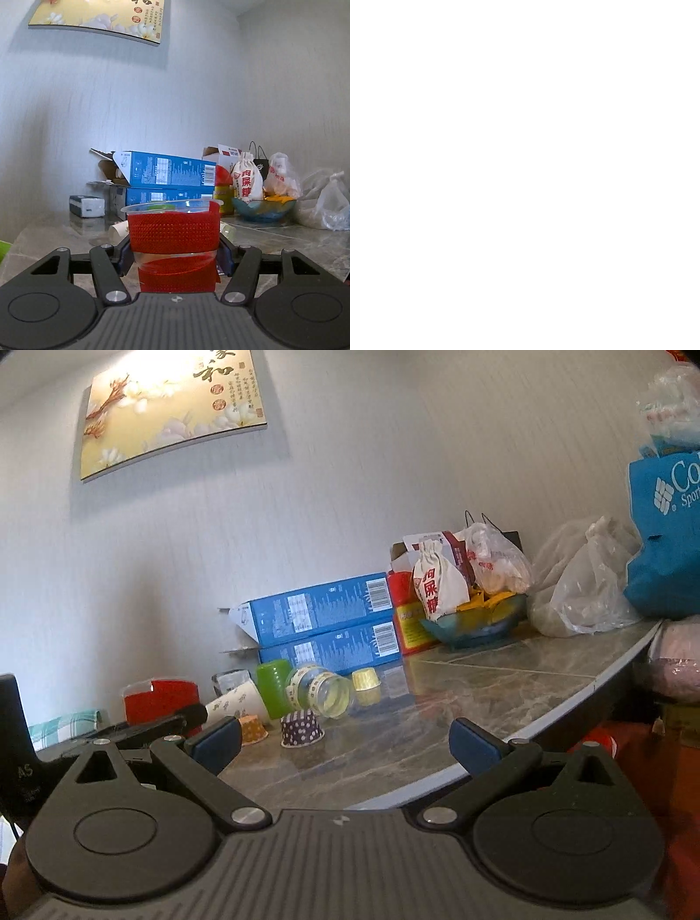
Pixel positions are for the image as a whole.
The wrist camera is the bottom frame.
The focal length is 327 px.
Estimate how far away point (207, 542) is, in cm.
86.6
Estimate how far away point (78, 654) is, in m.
0.752
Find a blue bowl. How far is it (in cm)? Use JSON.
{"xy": [477, 622], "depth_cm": 56.6}
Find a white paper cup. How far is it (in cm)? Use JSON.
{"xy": [238, 703], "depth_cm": 40.8}
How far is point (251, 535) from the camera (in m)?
0.901
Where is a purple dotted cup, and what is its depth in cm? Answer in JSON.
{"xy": [302, 730], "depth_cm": 33.0}
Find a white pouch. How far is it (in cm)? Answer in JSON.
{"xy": [437, 591], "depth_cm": 62.1}
